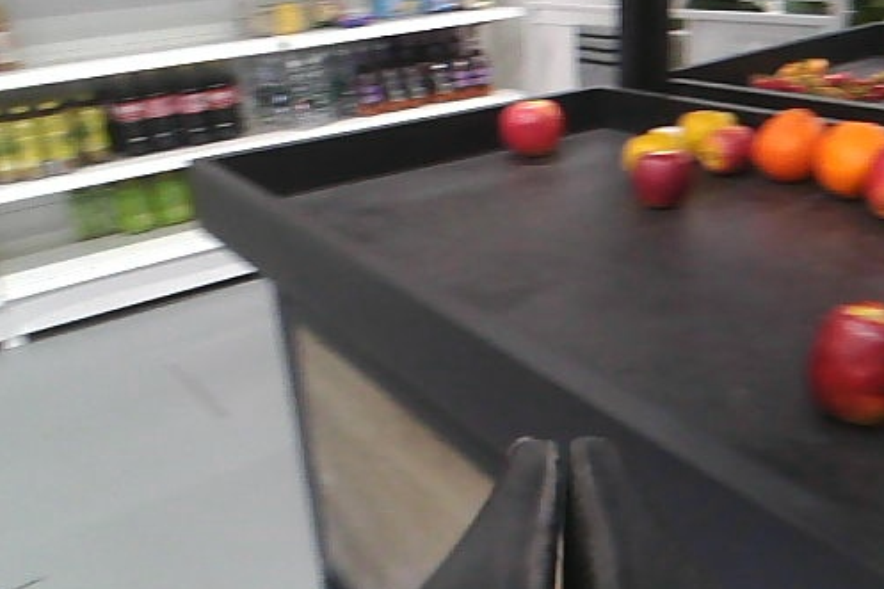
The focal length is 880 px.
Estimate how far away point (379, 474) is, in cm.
107.5
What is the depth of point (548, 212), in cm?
111.8
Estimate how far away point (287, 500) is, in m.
1.74
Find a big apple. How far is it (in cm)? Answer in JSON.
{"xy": [532, 125], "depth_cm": 135.4}
